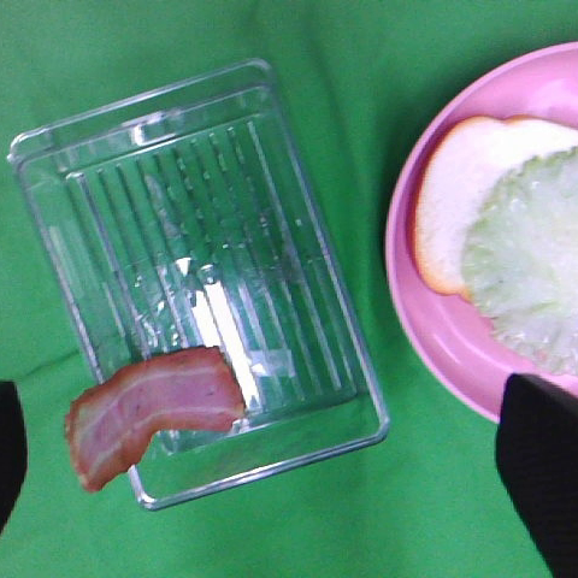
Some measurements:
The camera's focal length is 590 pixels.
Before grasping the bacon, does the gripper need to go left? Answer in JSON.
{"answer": true}
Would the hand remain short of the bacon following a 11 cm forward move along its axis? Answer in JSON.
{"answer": true}
